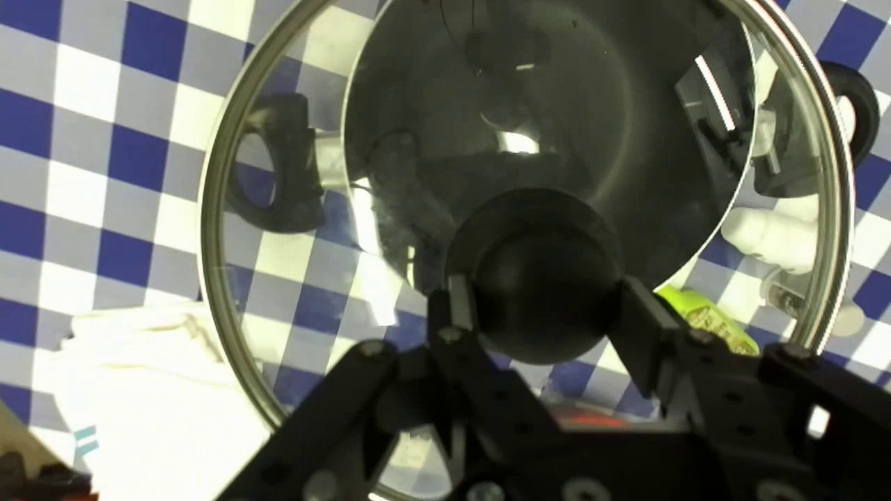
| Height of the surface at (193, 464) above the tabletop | 2 centimetres |
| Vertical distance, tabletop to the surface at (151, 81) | 0 centimetres |
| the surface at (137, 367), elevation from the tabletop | 2 centimetres |
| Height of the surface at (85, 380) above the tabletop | 2 centimetres |
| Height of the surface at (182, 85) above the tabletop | 0 centimetres |
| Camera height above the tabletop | 41 centimetres |
